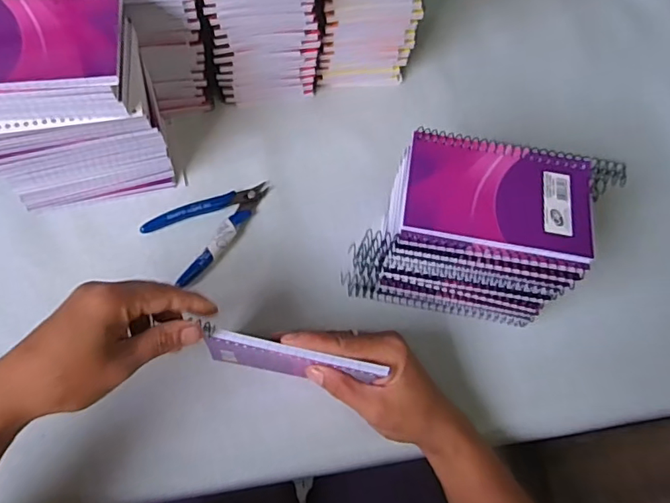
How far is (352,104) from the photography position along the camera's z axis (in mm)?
540

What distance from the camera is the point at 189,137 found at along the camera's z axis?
0.509 m

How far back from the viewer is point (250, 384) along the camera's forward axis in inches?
16.20

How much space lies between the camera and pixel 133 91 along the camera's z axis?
373mm

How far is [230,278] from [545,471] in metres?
0.828

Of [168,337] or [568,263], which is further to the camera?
[568,263]

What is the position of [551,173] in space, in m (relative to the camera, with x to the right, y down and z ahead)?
(0.156, -0.057, 0.395)

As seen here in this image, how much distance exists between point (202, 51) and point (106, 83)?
142 millimetres

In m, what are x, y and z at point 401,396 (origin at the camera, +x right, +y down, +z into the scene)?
(0.046, 0.101, 0.371)

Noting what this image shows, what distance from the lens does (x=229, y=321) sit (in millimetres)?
439

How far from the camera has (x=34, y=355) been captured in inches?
11.19

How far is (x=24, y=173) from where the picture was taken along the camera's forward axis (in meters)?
0.402

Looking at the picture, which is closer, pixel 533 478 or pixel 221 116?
pixel 221 116

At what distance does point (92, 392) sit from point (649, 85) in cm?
60.4

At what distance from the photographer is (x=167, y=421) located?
1.290 feet

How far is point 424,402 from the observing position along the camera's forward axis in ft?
1.242

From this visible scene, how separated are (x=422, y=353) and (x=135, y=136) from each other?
0.969 feet

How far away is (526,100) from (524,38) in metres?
0.078

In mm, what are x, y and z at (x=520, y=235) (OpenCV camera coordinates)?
(126, -11, 371)

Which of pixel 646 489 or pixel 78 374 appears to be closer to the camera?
pixel 78 374

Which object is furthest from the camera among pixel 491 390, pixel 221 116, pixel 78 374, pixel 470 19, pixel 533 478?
pixel 533 478

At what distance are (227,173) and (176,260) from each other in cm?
10.3

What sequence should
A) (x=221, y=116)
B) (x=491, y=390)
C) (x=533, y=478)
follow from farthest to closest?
(x=533, y=478), (x=221, y=116), (x=491, y=390)
